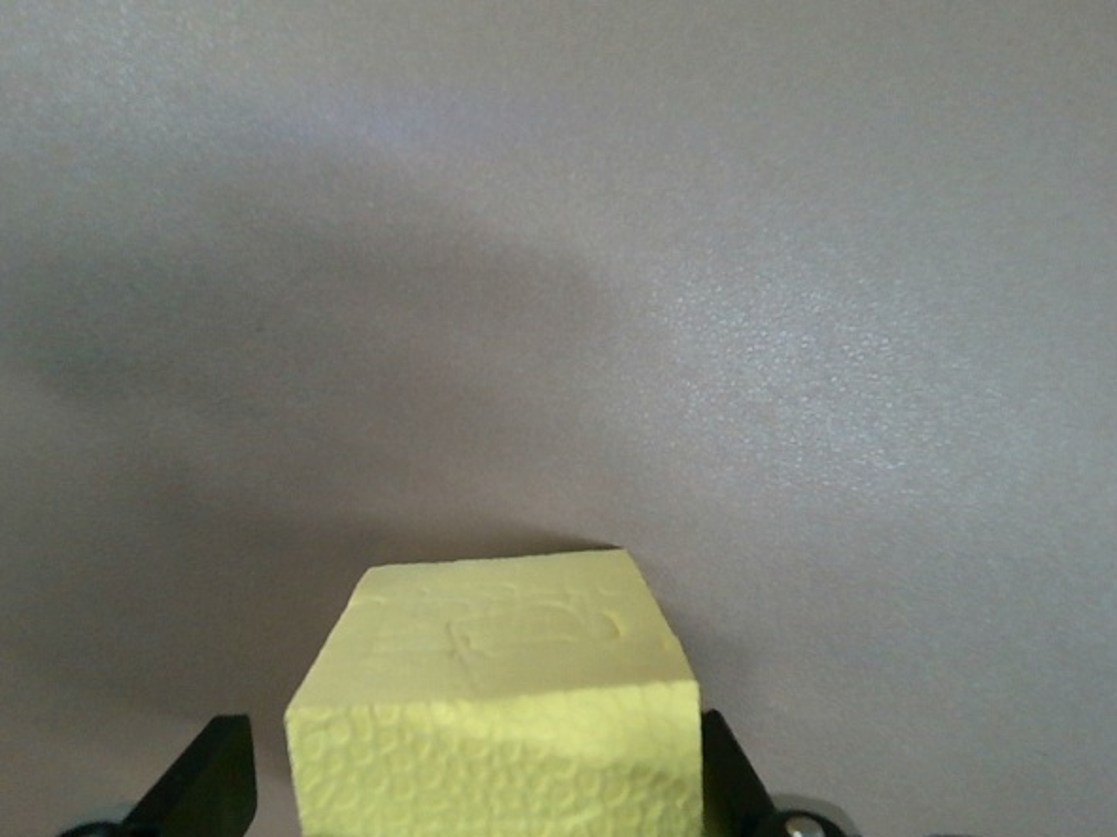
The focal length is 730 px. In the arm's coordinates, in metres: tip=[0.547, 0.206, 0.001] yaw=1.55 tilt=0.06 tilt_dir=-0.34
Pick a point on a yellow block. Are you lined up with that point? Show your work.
Yellow block: pixel (496, 713)
Going straight down, the gripper lands at: (472, 710)
Error right in the picture ~ 0.009 m
Error up in the picture ~ 0.034 m
Picture right, in the arm's axes = (cos(yaw), sin(yaw)) = (cos(1.55), sin(1.55)) = (0.021, 1.000)
Picture up, in the arm's axes = (-sin(yaw), cos(yaw)) = (-1.000, 0.021)
Move = error right * picture right + error up * picture up = 0.009 * (0.021, 1.000) + 0.034 * (-1.000, 0.021) = (-0.034, 0.010) m
Goal = tip + move = (0.547, 0.206) + (-0.034, 0.010) = (0.513, 0.216) m
Distance to move = sqrt((-0.034)**2 + 0.010**2) = 0.035 m
Lined up (within 0.02 m)? 0.035 >= 0.02, so no
